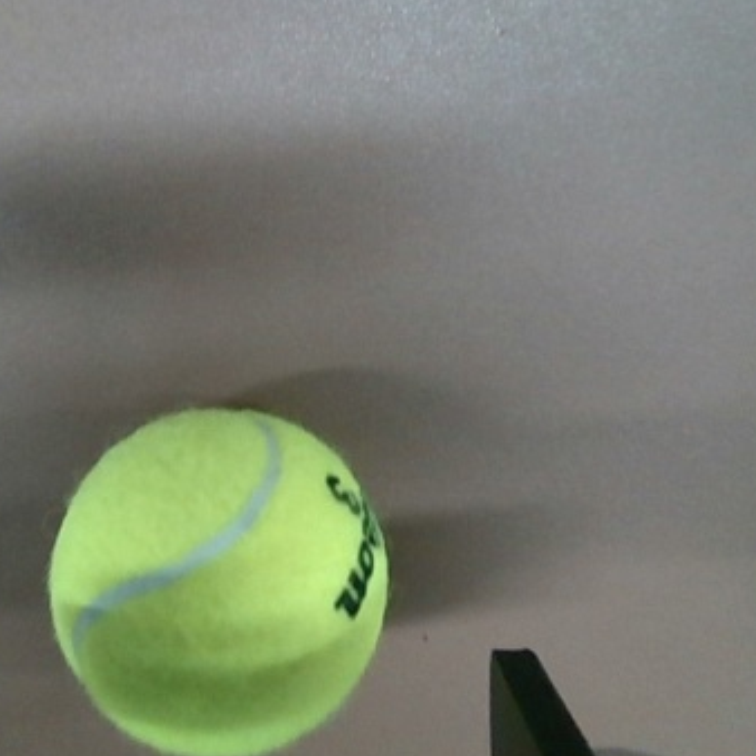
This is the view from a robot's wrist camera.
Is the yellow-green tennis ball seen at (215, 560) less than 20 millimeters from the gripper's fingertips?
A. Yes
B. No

B

